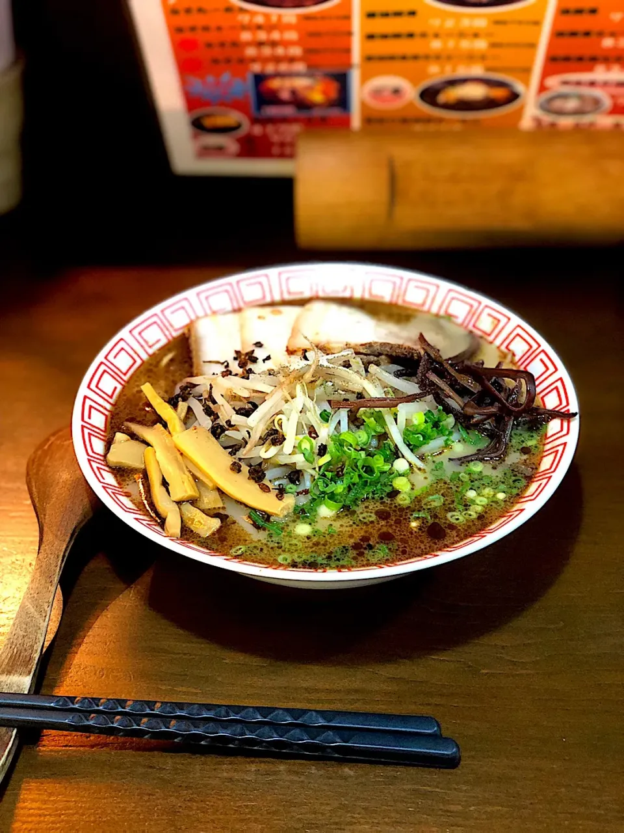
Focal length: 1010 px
**Give me the longest visible dimension of the chashu pork slice at (372, 329). (Unit: centimeters) Digits only.**
8.1

**Estimate how far from the lens the chashu pork slice at (372, 329) is. (Unit: centimeters) Digits only.**
45.9

